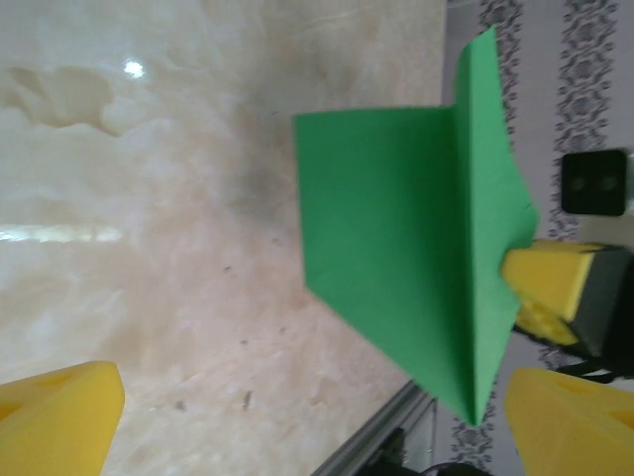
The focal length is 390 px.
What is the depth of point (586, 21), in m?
0.632
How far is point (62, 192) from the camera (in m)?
0.165
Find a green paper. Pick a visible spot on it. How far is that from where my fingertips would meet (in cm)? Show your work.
Where the fingertips would meet: at (313, 383), depth ≈ 9.4 cm
Green paper: at (414, 202), depth ≈ 19.7 cm
Forward = object depth - fingertip depth = 19.7 - 9.4 = 10.3 cm
Right of the fingertips ≈ 5.2 cm
Down from the fingertips ≈ -5.4 cm
Total distance = √(forward² + right² + down²) = √(10.3² + 5.2² + (-5.4)²) = 12.7 cm
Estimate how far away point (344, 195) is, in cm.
20.1
